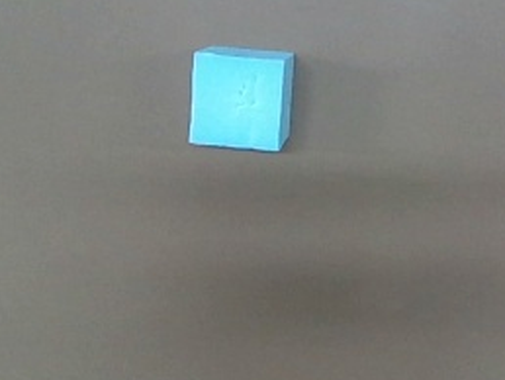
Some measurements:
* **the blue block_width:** 6 cm
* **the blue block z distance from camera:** 49 cm
